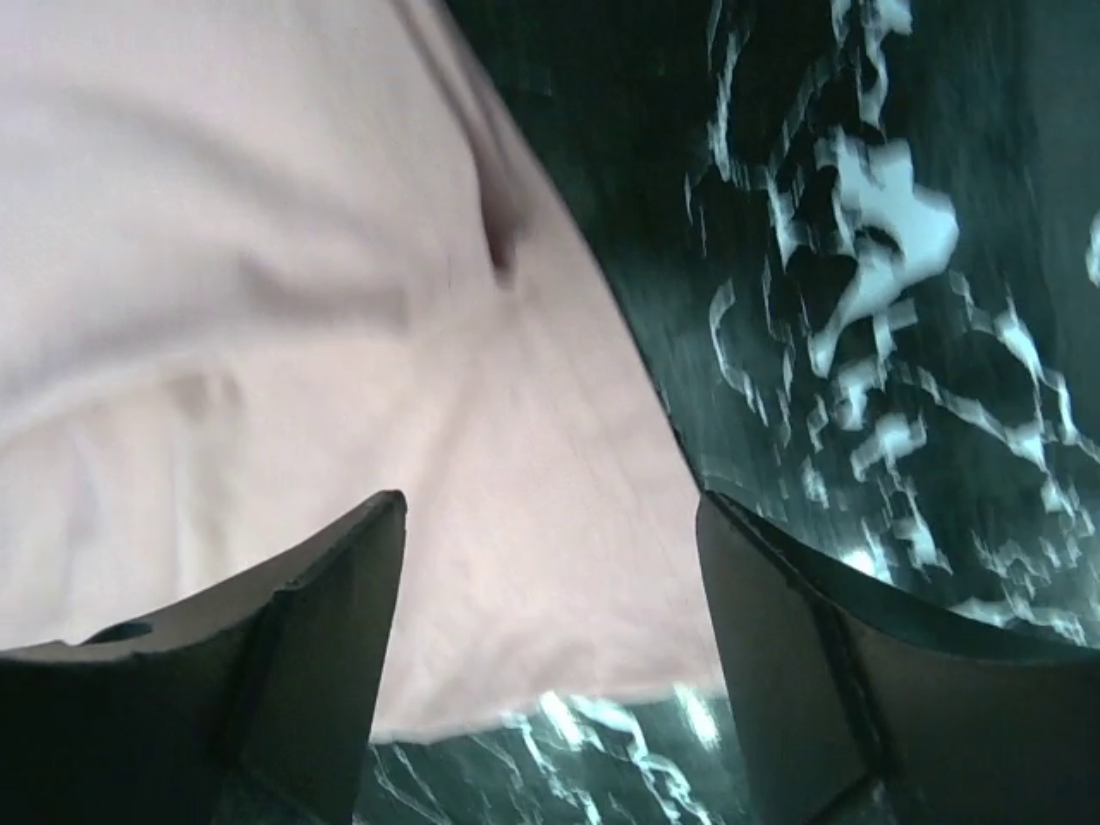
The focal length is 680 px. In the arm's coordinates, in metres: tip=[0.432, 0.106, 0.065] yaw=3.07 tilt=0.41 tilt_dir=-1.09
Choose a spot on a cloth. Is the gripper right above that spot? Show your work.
Cloth: at (265, 198)
Where the gripper would land: (596, 387)
Gap right in the picture ≈ -0.095 m
Gap up in the picture ≈ 0.052 m
Picture right, in the arm's axes = (cos(yaw), sin(yaw)) = (cos(3.07), sin(3.07)) = (-0.997, 0.072)
Picture up, in the arm's axes = (-sin(yaw), cos(yaw)) = (-0.072, -0.997)
Move = gap right × picture right + gap up × picture up = -0.095 × (-0.997, 0.072) + 0.052 × (-0.072, -0.997) = (0.091, -0.059) m
Target = tip + move = (0.432, 0.106) + (0.091, -0.059) = (0.523, 0.047) m
Length of the move = √(0.091² + (-0.059)²) = 0.108 m
Lined up (within 0.02 m)? 0.108 ≥ 0.02, so no
